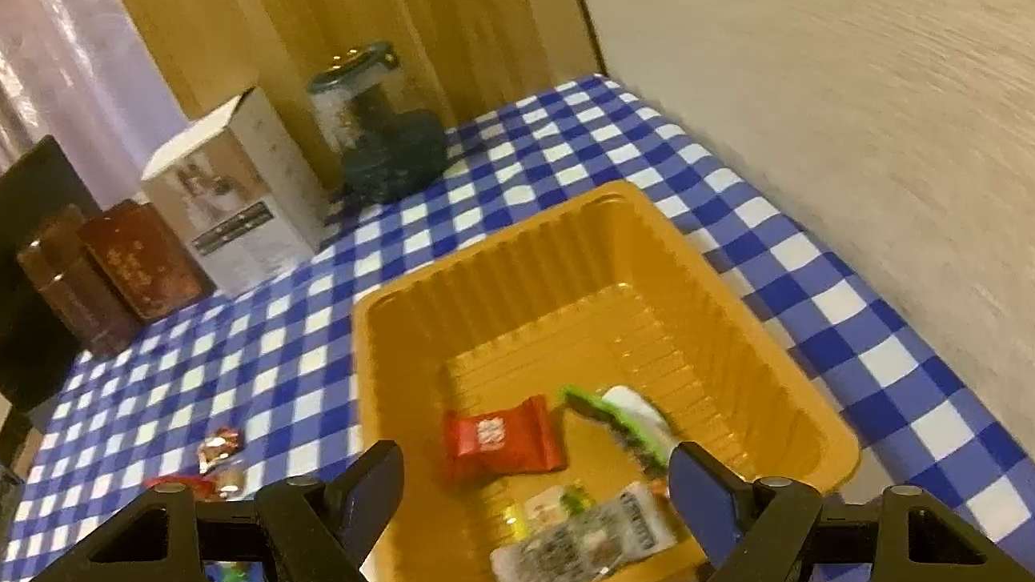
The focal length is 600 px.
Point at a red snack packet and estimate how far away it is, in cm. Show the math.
Pixel: (513, 439)
Edges: (447, 450), (551, 431)
Size in pixels = √((551 - 447)² + (450 - 431)²) = 106 px
Real size ≈ 6.1 cm
Depth = focal length · real size / size in pixels = 600 · 6.1 / 106 = 34.5 cm
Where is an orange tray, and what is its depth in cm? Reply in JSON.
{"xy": [593, 295], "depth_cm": 43.4}
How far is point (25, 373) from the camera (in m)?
0.825
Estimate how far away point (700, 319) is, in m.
0.327
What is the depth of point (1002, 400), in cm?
24.7
